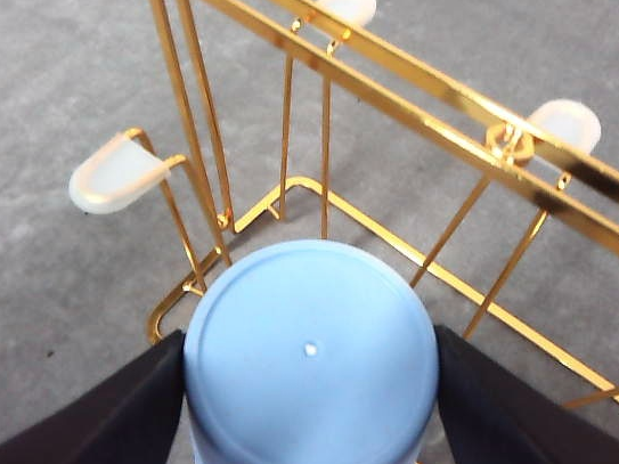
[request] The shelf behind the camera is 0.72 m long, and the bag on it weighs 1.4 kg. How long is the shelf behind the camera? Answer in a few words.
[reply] 0.72 m long
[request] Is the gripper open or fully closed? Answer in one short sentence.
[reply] The gripper is open, with its dark fingers apart on either side of an object.
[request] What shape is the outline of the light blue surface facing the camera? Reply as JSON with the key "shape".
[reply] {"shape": "round"}
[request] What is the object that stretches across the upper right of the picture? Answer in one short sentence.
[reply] It is a gold wire rack with pale caps on its prongs.
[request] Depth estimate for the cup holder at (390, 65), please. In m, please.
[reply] 0.124 metres
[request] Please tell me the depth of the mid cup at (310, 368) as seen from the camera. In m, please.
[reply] 0.110 metres
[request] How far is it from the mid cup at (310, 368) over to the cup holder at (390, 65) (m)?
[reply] 0.073 metres
